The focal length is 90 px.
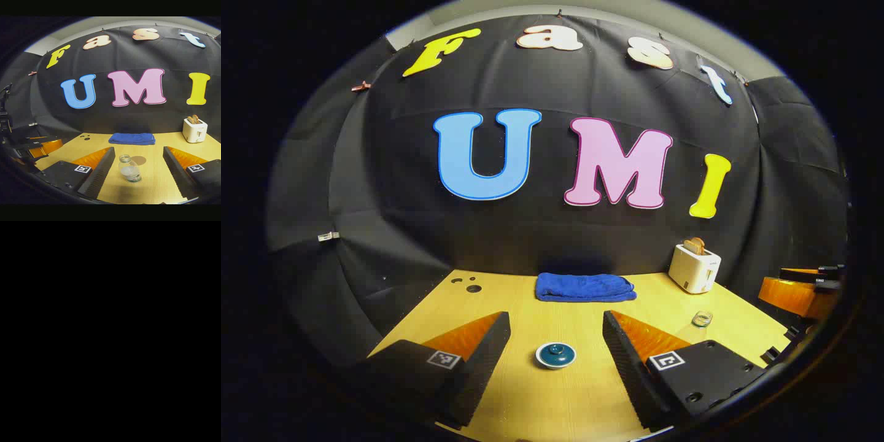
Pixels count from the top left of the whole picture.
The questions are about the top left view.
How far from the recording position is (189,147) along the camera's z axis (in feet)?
1.27

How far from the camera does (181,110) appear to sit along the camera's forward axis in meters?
0.52

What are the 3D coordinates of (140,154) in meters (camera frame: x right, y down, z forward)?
(0.167, 0.306, 0.482)

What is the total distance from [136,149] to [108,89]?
490 millimetres

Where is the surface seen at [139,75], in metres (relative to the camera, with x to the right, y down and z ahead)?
(0.164, -0.256, 0.523)

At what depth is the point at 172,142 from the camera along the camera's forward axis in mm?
509

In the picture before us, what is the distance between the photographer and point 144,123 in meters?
0.66

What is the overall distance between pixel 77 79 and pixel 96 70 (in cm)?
17.1

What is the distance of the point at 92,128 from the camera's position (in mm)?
821

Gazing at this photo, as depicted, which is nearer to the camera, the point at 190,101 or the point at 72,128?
the point at 190,101

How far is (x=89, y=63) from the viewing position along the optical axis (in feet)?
1.91

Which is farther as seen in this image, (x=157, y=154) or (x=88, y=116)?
(x=88, y=116)

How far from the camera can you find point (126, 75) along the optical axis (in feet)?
1.79

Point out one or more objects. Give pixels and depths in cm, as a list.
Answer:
- white toaster [194, 130]: 38.1 cm
- round brown coaster [139, 160]: 43.8 cm

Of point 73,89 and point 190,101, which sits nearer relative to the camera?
point 190,101

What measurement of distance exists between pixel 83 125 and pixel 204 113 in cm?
106.6

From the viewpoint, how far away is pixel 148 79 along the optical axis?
51.5 centimetres

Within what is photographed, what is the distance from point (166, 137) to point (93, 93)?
66.5 cm
